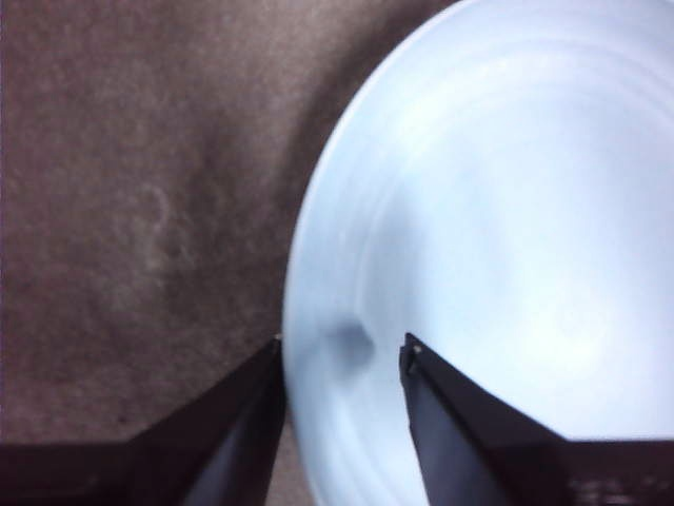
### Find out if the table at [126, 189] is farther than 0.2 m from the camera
no

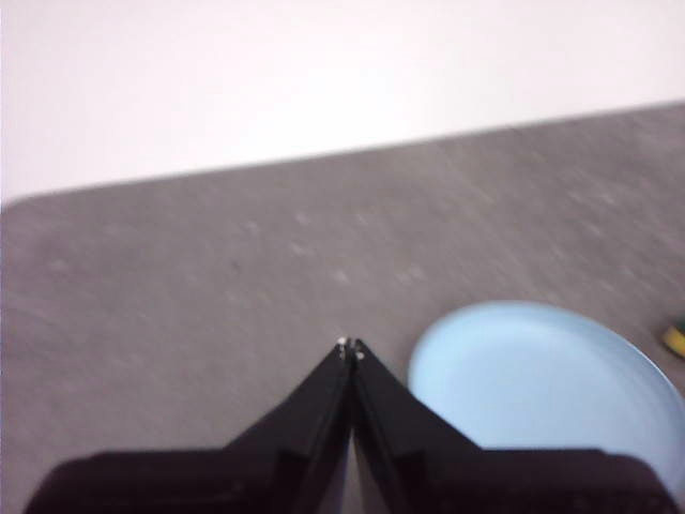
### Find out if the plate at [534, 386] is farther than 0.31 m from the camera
yes

